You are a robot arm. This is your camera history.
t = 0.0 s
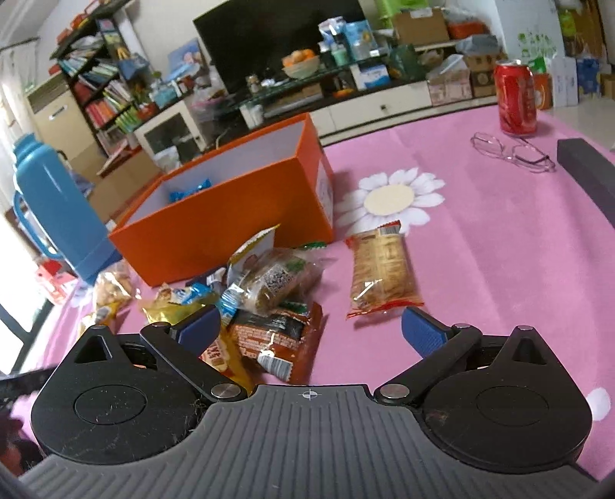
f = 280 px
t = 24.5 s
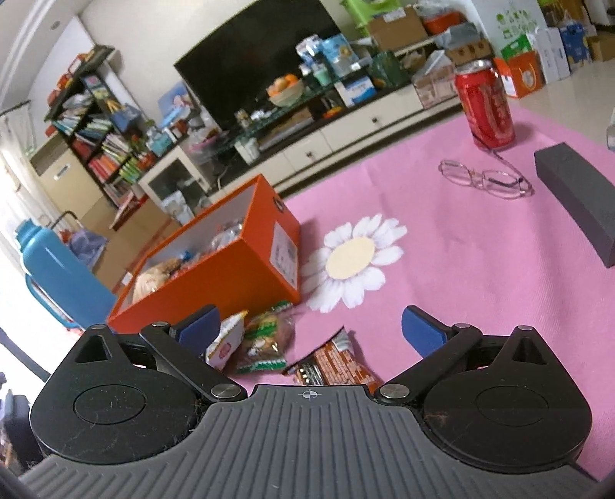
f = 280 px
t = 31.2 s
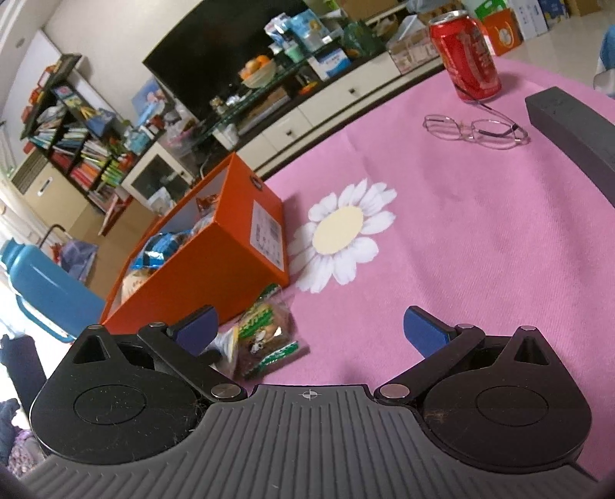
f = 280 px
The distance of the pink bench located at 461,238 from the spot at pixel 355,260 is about 96 mm.
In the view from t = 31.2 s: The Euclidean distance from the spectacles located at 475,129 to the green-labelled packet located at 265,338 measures 300 mm.
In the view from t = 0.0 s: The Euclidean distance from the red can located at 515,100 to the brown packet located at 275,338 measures 424 mm.
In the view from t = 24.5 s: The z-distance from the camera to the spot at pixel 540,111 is 965 mm.
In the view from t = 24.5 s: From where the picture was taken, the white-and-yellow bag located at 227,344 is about 258 mm away.
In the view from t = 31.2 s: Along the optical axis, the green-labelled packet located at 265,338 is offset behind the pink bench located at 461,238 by 35 mm.
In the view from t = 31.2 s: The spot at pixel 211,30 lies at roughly 1300 mm from the camera.
